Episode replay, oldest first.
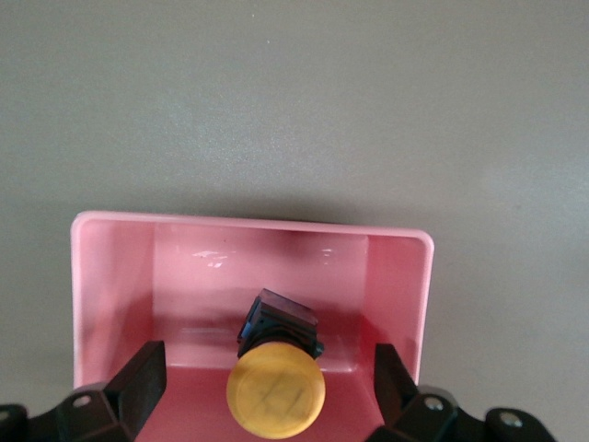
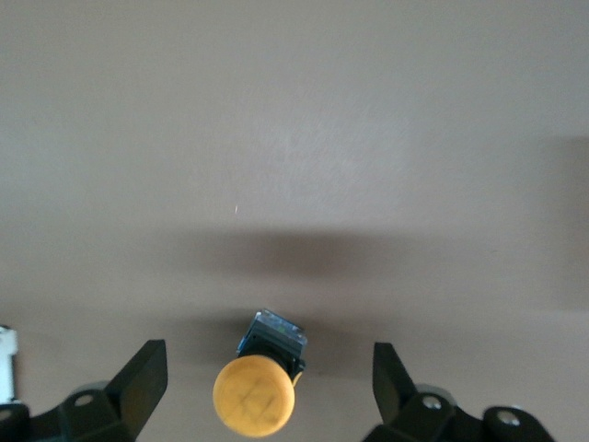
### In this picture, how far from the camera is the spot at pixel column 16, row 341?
25.1 centimetres or so.

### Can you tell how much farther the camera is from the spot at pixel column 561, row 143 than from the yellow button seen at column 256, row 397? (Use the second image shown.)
Just about 6.4 centimetres.

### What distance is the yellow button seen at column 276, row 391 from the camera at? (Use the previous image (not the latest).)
13.7 centimetres.

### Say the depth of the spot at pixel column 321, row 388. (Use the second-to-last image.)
14.0 centimetres from the camera.

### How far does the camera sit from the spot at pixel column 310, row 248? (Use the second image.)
I'd estimate 23.6 centimetres.

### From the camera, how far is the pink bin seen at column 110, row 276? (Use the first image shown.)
Somewhere near 16.2 centimetres.

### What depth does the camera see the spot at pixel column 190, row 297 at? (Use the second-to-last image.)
Somewhere near 21.5 centimetres.

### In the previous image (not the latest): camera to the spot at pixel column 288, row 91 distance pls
Estimated at 20.6 centimetres.

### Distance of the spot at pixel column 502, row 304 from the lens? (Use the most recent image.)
Looks like 23.0 centimetres.

